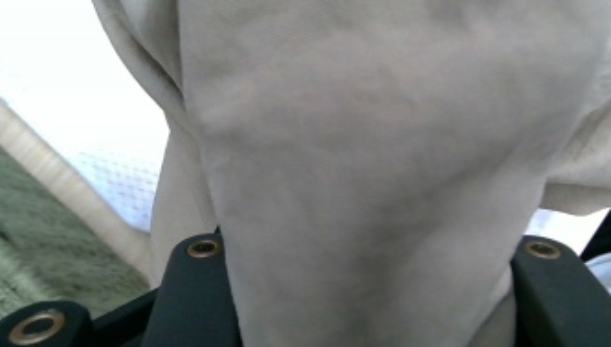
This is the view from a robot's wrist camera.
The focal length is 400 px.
(1) Let me know the depth of the garment at pixel (378, 151). Answer in a sentence.
Solution: The picture puts the garment at pixel (378, 151) at a depth of 2.2 inches.
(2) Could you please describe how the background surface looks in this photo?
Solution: The background surface is bright white.
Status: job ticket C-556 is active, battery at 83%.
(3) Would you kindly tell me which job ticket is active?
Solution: The active job ticket is C-556.
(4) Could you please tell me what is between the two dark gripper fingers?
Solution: A piece of tan fabric is between the two dark gripper fingers.
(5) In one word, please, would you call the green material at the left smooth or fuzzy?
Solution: Fuzzy
(6) Give me the range from the camera to the surface at (87, 145). Answer in a sentence.
Solution: From the viewpoint of this photo, the surface at (87, 145) is 10.7 inches away.
(7) Need depth of the surface at (257, 153) from the camera. Answer in a sentence.
Solution: The z-distance from the camera to the surface at (257, 153) is 2.4 inches.
(8) What depth would a depth sensor at the camera report for the surface at (116, 103)? Answer in a sentence.
Solution: From the look of it, the surface at (116, 103) is 11.0 inches from the camera.
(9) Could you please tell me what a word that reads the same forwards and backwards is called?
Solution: A word that reads the same forwards and backwards is called a palindrome.
